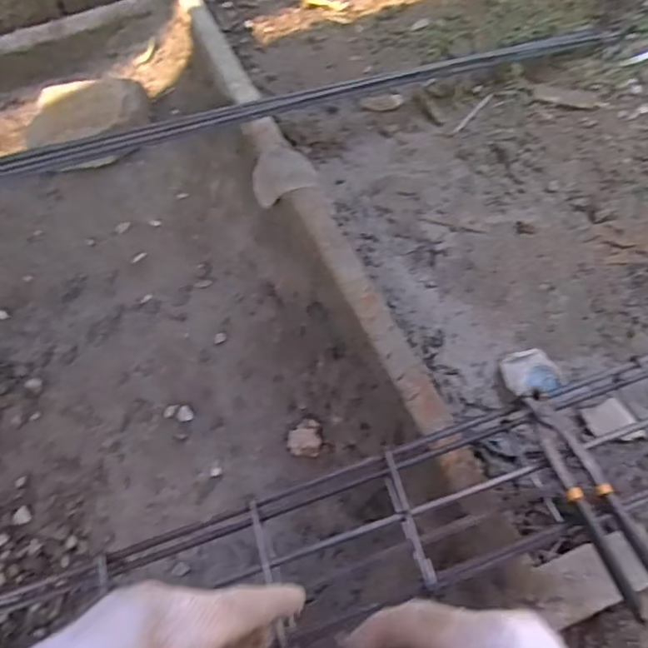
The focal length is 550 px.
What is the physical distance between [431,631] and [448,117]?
1097mm

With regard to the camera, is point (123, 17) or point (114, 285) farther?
point (123, 17)

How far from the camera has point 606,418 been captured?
778 millimetres

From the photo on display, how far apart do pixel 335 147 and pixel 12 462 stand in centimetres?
87.1

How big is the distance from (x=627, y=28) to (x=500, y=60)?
29.4 centimetres

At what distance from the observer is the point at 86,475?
96.3 centimetres

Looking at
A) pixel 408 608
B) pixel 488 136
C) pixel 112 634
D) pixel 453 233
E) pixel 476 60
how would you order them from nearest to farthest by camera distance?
1. pixel 112 634
2. pixel 408 608
3. pixel 453 233
4. pixel 488 136
5. pixel 476 60

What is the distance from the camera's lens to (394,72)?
50.10 inches

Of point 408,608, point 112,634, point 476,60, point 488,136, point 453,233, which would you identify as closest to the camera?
point 112,634

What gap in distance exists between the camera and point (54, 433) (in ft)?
3.35

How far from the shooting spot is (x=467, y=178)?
109.0 centimetres

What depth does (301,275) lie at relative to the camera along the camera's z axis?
1.03 meters

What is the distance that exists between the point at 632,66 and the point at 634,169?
0.30 m

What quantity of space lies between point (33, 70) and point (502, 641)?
64.59 inches

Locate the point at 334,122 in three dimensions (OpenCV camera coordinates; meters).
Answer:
(0.023, -0.441, 1.214)

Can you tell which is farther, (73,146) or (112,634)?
(73,146)

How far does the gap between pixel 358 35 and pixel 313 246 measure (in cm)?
76.3

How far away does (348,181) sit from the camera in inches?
44.07

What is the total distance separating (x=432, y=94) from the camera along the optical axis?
1.22 m

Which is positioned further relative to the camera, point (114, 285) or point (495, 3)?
point (495, 3)

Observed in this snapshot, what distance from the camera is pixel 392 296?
953 millimetres

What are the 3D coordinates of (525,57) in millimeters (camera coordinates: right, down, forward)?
(452, -600, 1247)

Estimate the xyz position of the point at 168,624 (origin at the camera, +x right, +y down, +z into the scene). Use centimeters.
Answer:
(-7.9, 15.3, 28.3)
